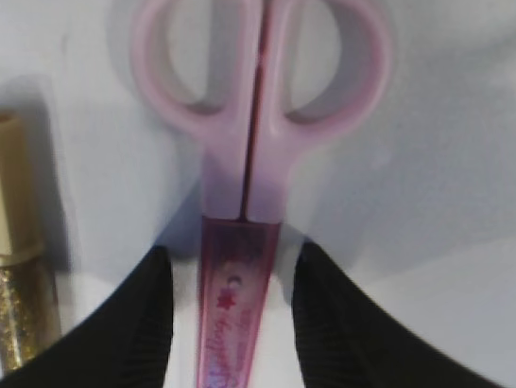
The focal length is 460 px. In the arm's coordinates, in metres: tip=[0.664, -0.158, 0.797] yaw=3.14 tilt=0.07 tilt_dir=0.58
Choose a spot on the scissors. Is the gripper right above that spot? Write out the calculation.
Scissors: pixel (243, 235)
Where the gripper would land: (229, 258)
Offset right in the picture ~ 0.003 m
Offset up in the picture ~ 0.013 m
Picture right, in the arm's axes = (cos(yaw), sin(yaw)) = (cos(3.14), sin(3.14)) = (-1.000, 0.002)
Picture up, in the arm's axes = (-sin(yaw), cos(yaw)) = (-0.002, -1.000)
Move = offset right * picture right + offset up * picture up = 0.003 * (-1.000, 0.002) + 0.013 * (-0.002, -1.000) = (-0.003, -0.013) m
Target = tip + move = (0.664, -0.158) + (-0.003, -0.013) = (0.661, -0.171) m
Length of the move = sqrt((-0.003)**2 + (-0.013)**2) = 0.013 m
Lined up (within 0.02 m)? 0.013 < 0.02, so yes
